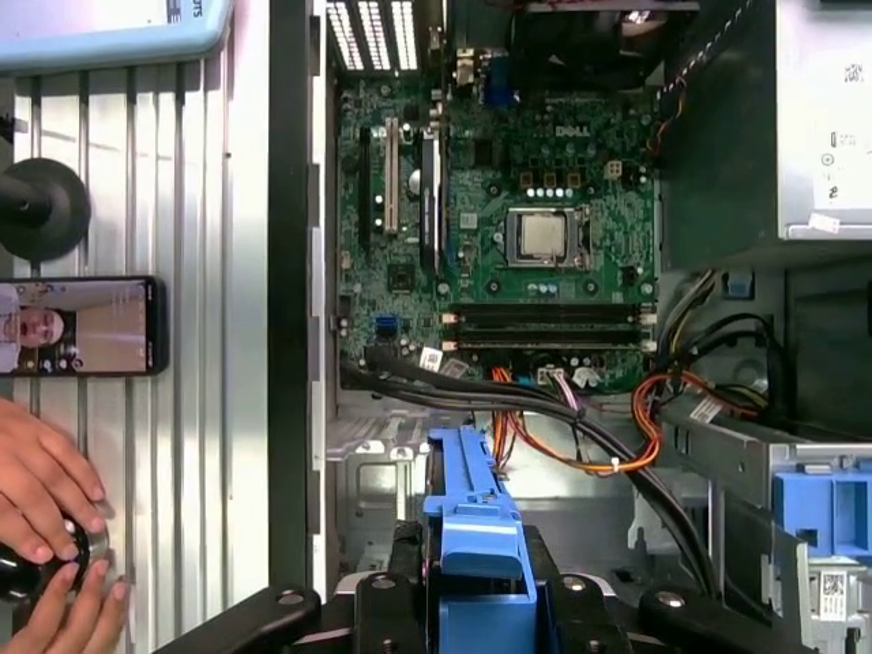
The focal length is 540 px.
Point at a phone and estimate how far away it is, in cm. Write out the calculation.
Pixel: (64, 326)
Opposite edges: (84, 278), (84, 375)
Size in pixels = 375 - 278 = 97 px
Real size: about 7.6 cm
Depth = focal length * real size / size in pixels = 540 * 7.6 / 97 = 42.3 cm
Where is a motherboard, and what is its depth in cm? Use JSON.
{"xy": [497, 244], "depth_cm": 41.1}
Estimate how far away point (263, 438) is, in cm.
43.3
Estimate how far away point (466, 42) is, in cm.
36.8
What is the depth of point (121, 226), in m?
0.434
